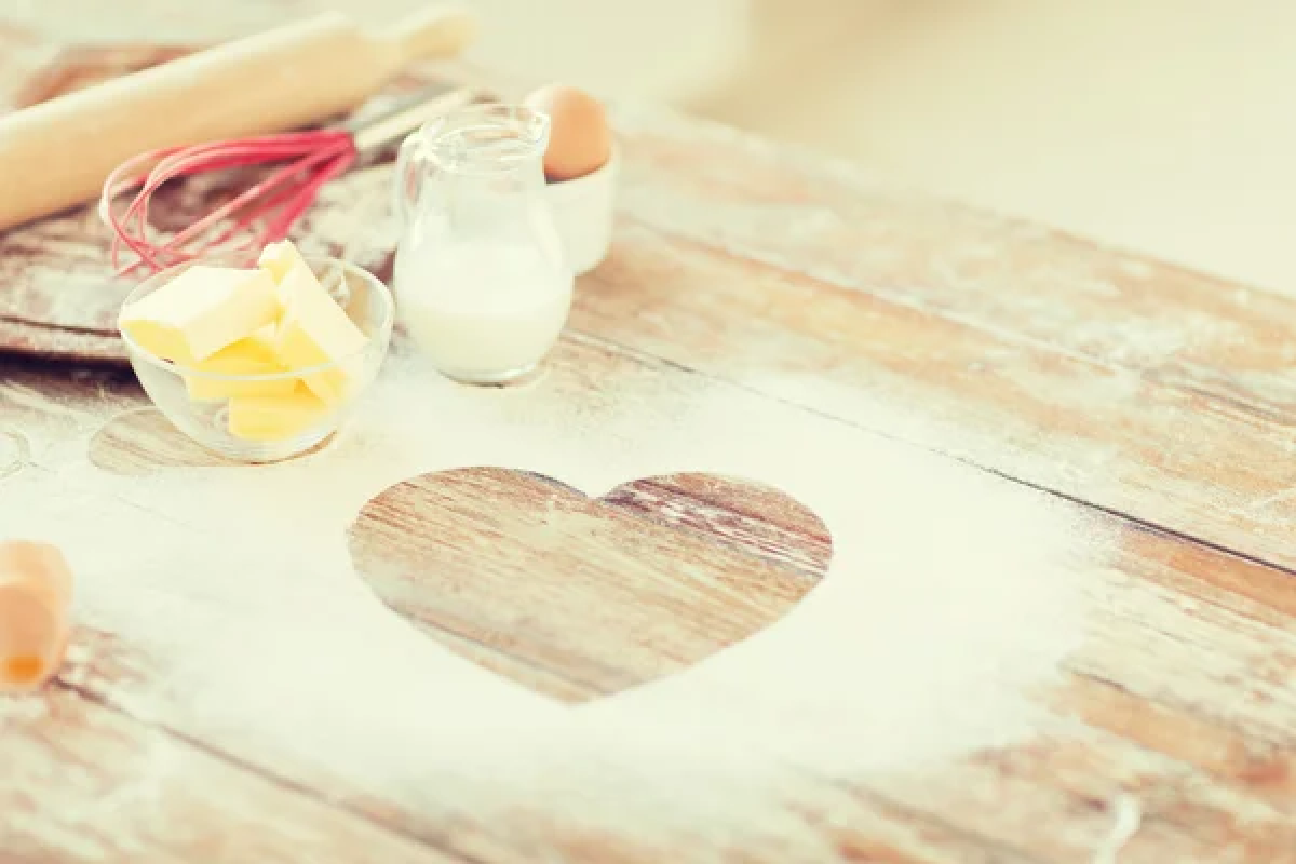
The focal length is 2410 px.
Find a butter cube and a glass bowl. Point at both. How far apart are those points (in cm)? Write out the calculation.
Butter cube: pixel (314, 327), depth ~ 88.6 cm
Glass bowl: pixel (268, 394), depth ~ 89.1 cm
Difference across the image ~ 3.0 cm
Depth difference = 89.1 - 88.6 = 0.5 cm
Total distance = sqrt(difference across the image**2 + depth difference**2) = sqrt(3.0**2 + 0.5**2) = 3.0 cm
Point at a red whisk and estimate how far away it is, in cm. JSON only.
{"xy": [264, 195], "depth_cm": 107.8}
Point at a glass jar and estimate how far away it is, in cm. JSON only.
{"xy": [480, 245], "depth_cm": 95.7}
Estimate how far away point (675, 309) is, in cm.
102.9
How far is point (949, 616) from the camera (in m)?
0.856
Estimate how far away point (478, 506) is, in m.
0.895
